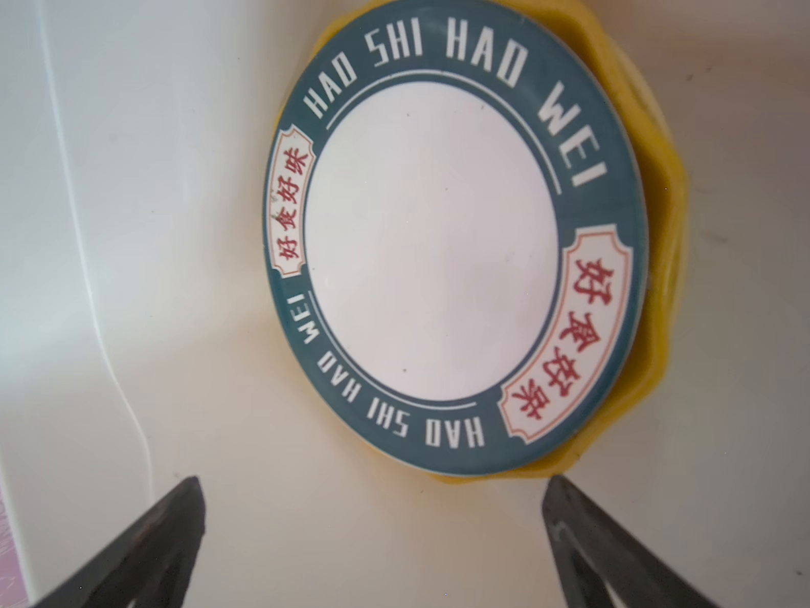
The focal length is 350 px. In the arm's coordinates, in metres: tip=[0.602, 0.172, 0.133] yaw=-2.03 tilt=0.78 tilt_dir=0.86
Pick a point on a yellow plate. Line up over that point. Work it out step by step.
Yellow plate: at (669, 277)
Going straight down, the gripper lands at: (480, 394)
Error right in the image ≈ 0.049 m
Error up in the image ≈ 0.053 m
Image right, in the arm's axes = (cos(yaw), sin(yaw)) = (cos(-2.03), sin(-2.03)) = (-0.443, -0.896)
Image up, in the arm's axes = (-sin(yaw), cos(yaw)) = (0.896, -0.443)
Move = error right * image right + error up * image up = 0.049 * (-0.443, -0.896) + 0.053 * (0.896, -0.443) = (0.026, -0.067) m
Goal = tip + move = (0.602, 0.172) + (0.026, -0.067) = (0.628, 0.105) m
Distance to move = sqrt(0.026^2 + (-0.067)^2) = 0.072 m
Lined up already (within 0.02 m)? 0.072 >= 0.02, so no
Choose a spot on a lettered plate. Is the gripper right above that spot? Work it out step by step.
Lettered plate: at (430, 239)
Going straight down, the gripper lands at: (480, 394)
Error right in the image ≈ -0.030 m
Error up in the image ≈ 0.056 m
Image right, in the arm's axes = (cos(yaw), sin(yaw)) = (cos(-2.03), sin(-2.03)) = (-0.443, -0.896)
Image up, in the arm's axes = (-sin(yaw), cos(yaw)) = (0.896, -0.443)
Move = error right * image right + error up * image up = -0.030 * (-0.443, -0.896) + 0.056 * (0.896, -0.443) = (0.063, 0.002) m
Goal = tip + move = (0.602, 0.172) + (0.063, 0.002) = (0.665, 0.174) m
Distance to move = sqrt(0.063^2 + 0.002^2) = 0.063 m
Lined up (within 0.02 m)? 0.063 >= 0.02, so no
